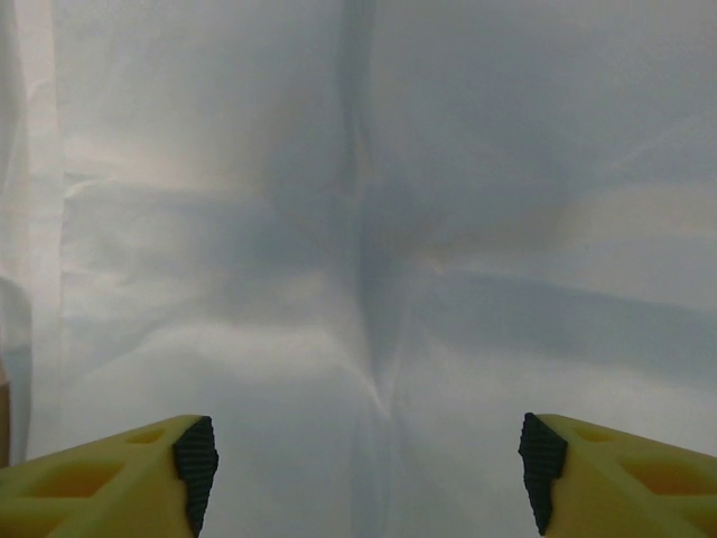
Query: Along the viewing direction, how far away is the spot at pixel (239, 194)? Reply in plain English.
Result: The spot at pixel (239, 194) has a depth from the camera of 119 millimetres.
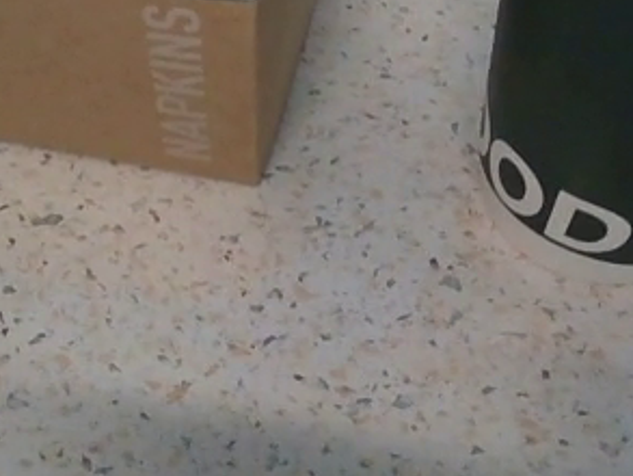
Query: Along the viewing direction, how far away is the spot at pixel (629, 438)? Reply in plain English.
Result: The spot at pixel (629, 438) has a depth from the camera of 185 millimetres.
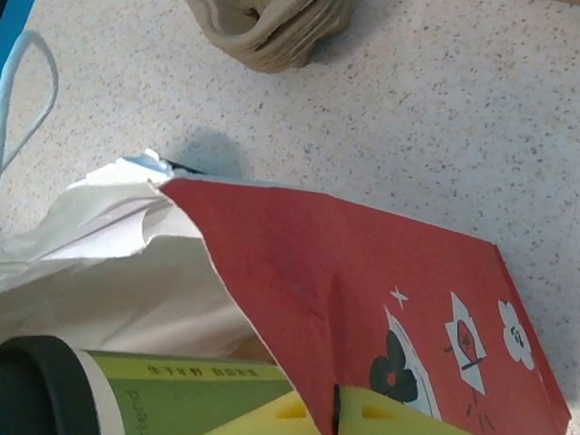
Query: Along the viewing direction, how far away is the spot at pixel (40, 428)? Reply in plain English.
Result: The spot at pixel (40, 428) has a depth from the camera of 122 millimetres.
